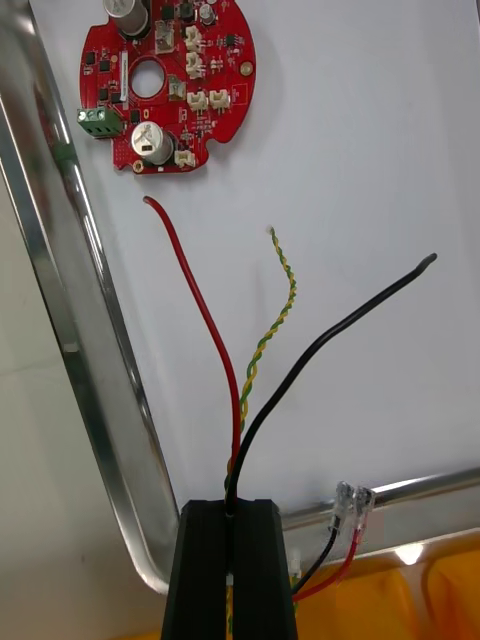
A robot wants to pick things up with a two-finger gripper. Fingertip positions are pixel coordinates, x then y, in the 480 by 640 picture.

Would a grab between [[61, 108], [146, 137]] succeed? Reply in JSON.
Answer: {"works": false, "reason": "blocked"}

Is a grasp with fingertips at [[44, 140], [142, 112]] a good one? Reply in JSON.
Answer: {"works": false, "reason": "blocked"}

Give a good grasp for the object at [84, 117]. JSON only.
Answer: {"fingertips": [[99, 86], [106, 157]]}

